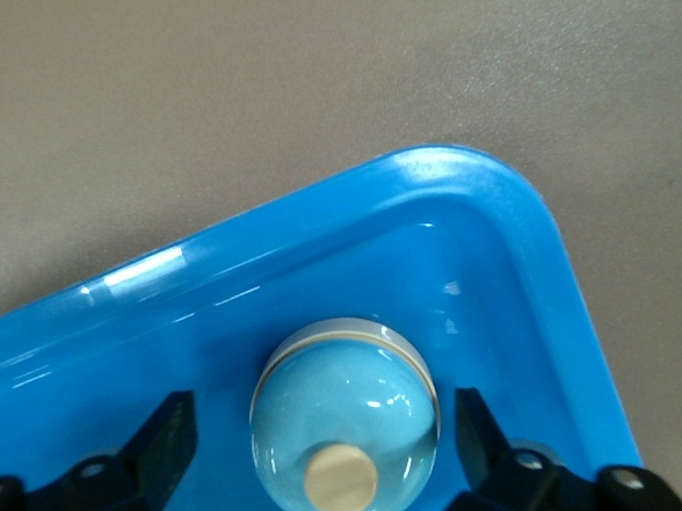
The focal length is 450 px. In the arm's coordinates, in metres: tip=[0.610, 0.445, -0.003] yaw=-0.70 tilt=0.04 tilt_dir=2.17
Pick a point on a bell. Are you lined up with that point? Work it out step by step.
Bell: pixel (343, 417)
Where the gripper would land: (324, 397)
Error right in the picture ≈ 0.010 m
Error up in the picture ≈ 0.013 m, after correcting for the viewing angle (in raw pixels, the point is below the landing spot)
Picture right, in the arm's axes = (cos(yaw), sin(yaw)) = (cos(-0.70), sin(-0.70)) = (0.765, -0.644)
Picture up, in the arm's axes = (-sin(yaw), cos(yaw)) = (0.644, 0.765)
Move = error right × picture right + error up × picture up = 0.010 × (0.765, -0.644) + 0.013 × (0.644, 0.765) = (0.016, 0.004) m
Target = tip + move = (0.610, 0.445) + (0.016, 0.004) = (0.626, 0.449) m
Length of the move = √(0.016² + 0.004²) = 0.016 m
Lined up (within 0.02 m)? 0.016 < 0.02, so yes
